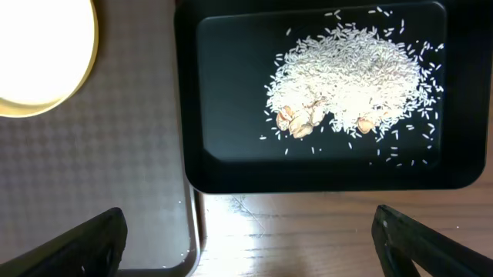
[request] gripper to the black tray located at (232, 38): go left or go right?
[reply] Left
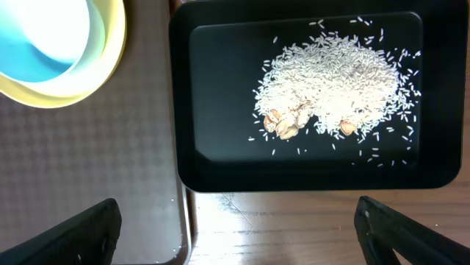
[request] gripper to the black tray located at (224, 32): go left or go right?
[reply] Left
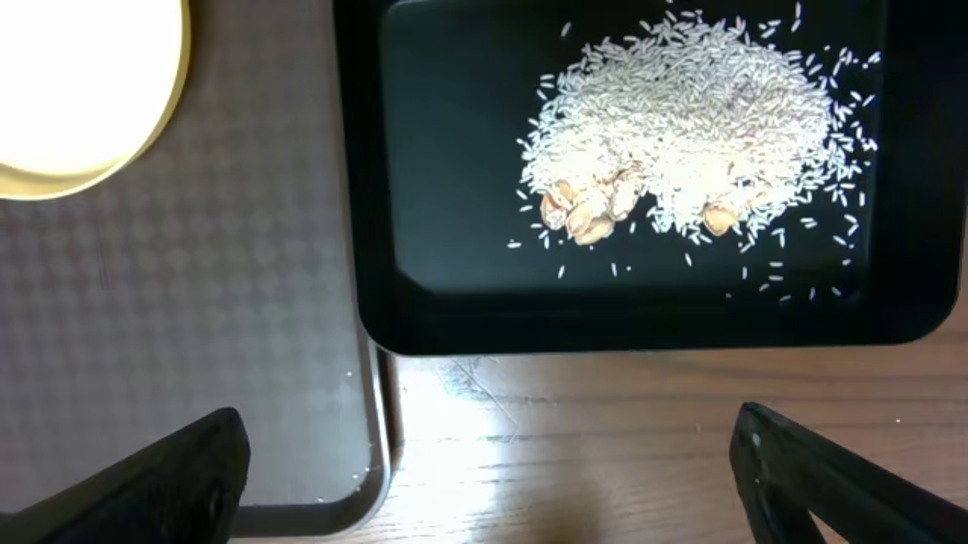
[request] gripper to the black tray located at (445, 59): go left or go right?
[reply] Left
